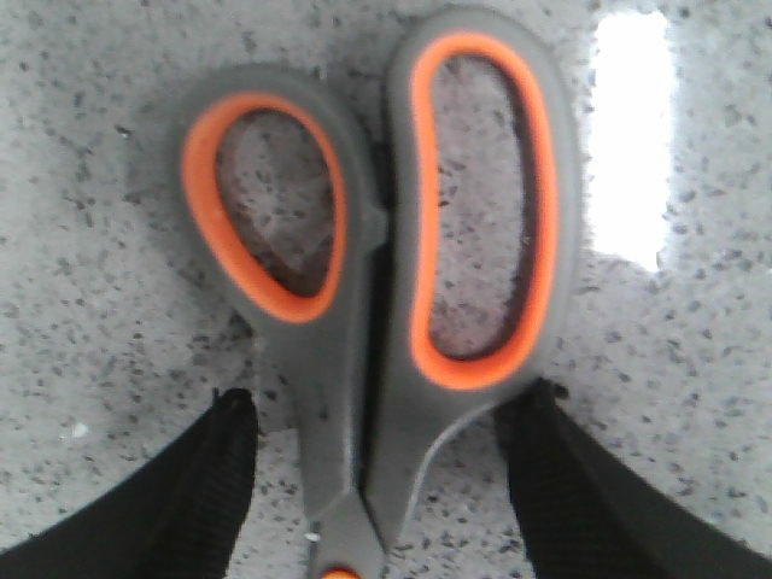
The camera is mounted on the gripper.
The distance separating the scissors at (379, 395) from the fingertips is 0.8 centimeters.
